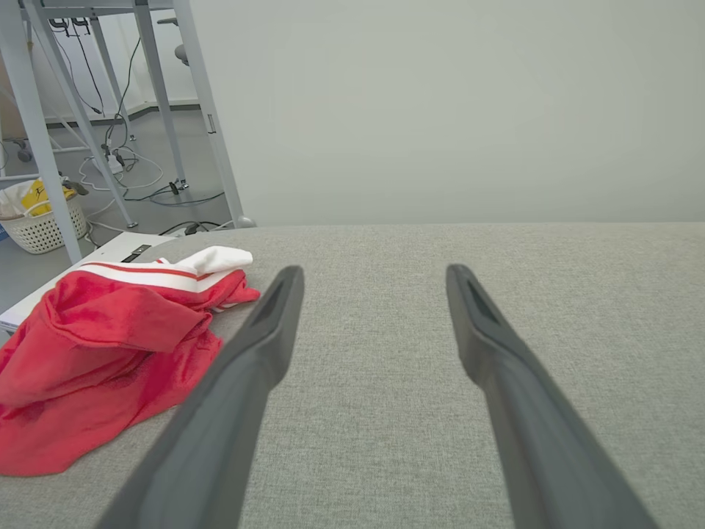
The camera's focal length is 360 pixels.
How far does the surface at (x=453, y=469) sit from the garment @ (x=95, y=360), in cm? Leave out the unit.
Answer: 23.1
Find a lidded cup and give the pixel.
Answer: not in the image
